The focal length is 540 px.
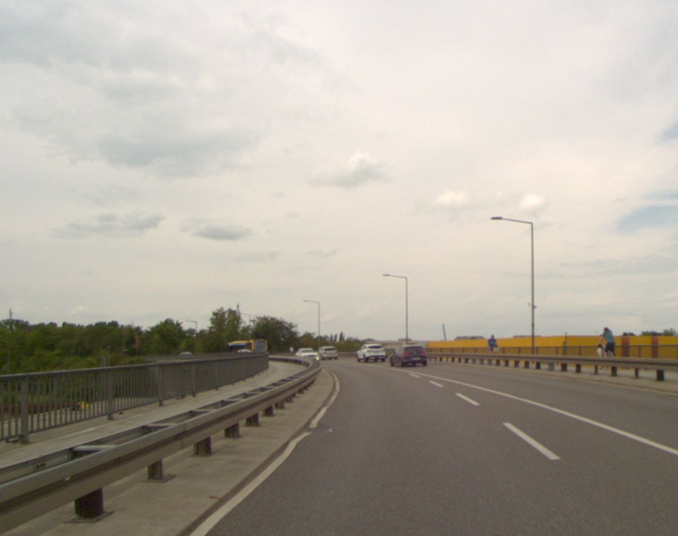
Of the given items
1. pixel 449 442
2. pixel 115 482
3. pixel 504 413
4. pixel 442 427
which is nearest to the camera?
pixel 115 482

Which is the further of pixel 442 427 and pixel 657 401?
pixel 657 401

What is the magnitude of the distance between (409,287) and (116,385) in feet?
155

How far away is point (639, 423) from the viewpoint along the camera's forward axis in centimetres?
863

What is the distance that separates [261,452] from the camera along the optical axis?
8325 mm

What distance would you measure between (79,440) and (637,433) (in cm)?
908

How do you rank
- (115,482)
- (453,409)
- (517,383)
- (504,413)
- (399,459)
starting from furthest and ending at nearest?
(517,383) → (453,409) → (504,413) → (399,459) → (115,482)

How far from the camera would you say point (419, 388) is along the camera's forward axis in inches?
728

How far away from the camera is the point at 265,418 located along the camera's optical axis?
11.1 metres

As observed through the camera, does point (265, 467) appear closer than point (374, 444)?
Yes

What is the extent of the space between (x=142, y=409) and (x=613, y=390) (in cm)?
1216

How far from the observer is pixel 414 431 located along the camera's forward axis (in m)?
9.57

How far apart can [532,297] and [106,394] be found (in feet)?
84.2

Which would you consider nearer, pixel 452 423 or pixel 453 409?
pixel 452 423

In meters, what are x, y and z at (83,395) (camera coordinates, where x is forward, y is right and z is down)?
(9.71, -4.23, 2.22)

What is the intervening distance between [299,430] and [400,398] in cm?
568

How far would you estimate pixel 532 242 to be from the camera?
31.2m

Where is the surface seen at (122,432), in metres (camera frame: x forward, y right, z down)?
(9.91, -3.74, 2.95)

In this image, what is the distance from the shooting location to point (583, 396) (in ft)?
42.7

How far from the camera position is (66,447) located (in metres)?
8.60

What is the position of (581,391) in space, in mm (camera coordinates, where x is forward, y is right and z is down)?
(14156, 6992, 3485)

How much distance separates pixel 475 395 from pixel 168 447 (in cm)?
1119

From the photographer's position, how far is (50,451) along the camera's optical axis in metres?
8.33
